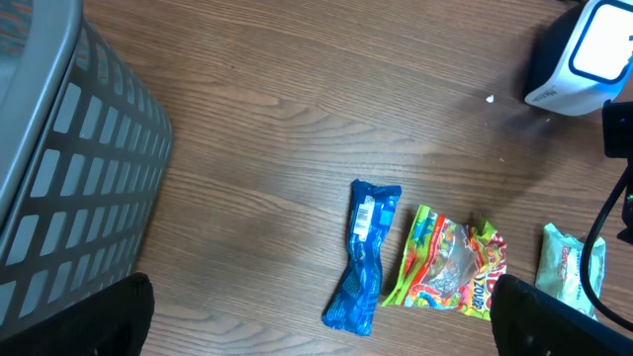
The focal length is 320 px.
jaw tips to the white packet @ (561, 251) forward along the tool axis: 25 centimeters
the white packet @ (561, 251) L-R distance from jaws: 31 centimeters to the right
